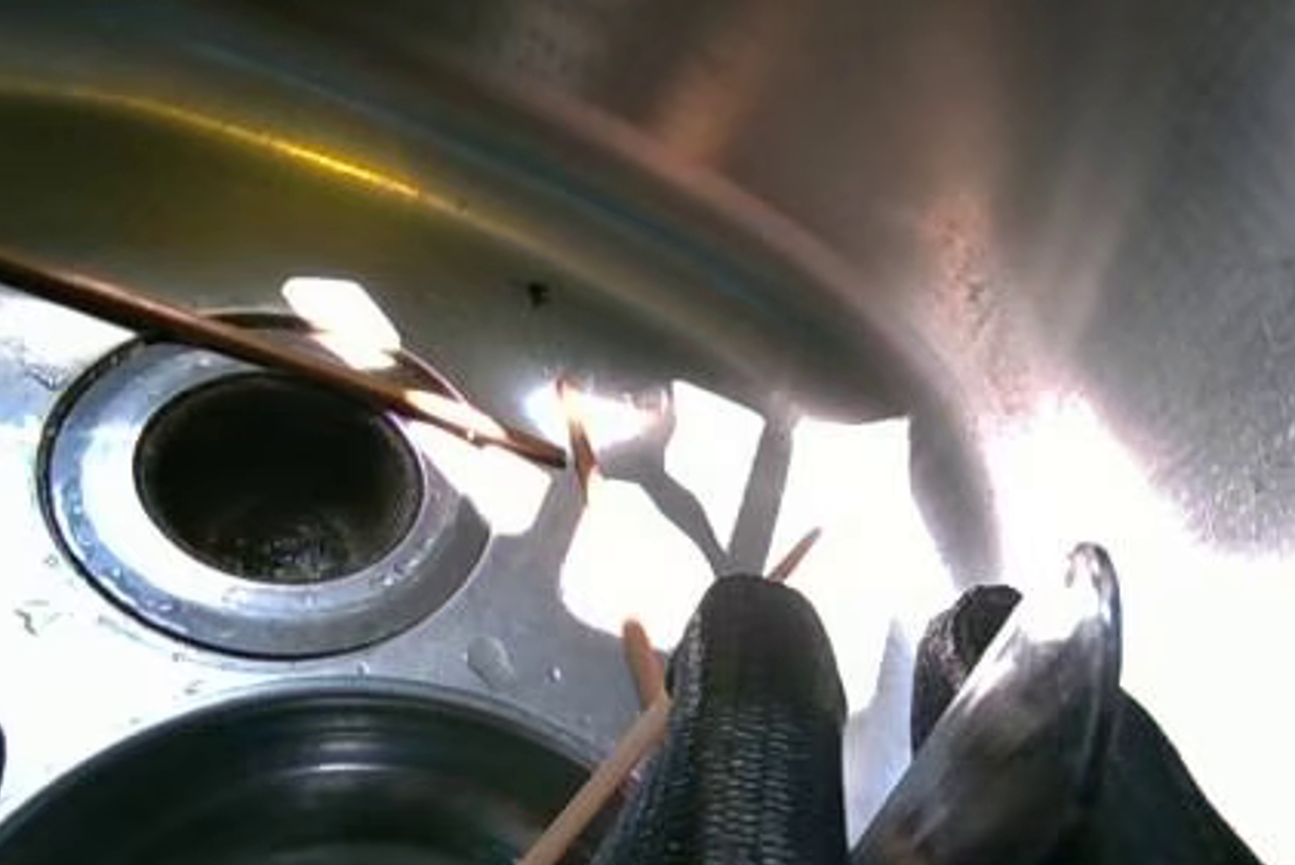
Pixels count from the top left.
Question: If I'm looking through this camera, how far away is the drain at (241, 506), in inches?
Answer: 13 inches

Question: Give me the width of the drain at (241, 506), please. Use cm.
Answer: 11 centimeters

